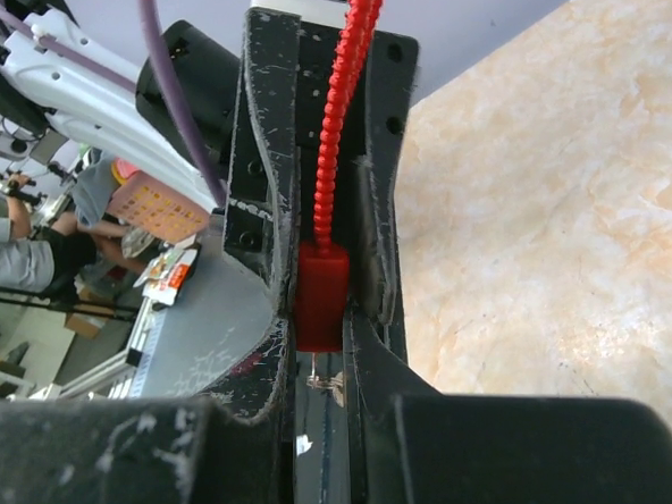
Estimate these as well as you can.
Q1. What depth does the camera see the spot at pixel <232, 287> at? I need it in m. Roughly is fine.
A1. about 0.70 metres

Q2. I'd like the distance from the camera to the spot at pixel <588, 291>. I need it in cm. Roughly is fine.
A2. about 33 centimetres

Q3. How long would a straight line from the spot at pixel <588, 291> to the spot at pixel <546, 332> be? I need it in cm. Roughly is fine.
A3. about 4 centimetres

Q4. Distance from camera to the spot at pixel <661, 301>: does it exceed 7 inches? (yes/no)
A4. yes

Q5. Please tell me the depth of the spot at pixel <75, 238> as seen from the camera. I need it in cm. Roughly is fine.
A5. about 287 centimetres

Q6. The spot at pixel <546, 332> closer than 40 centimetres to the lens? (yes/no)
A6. yes

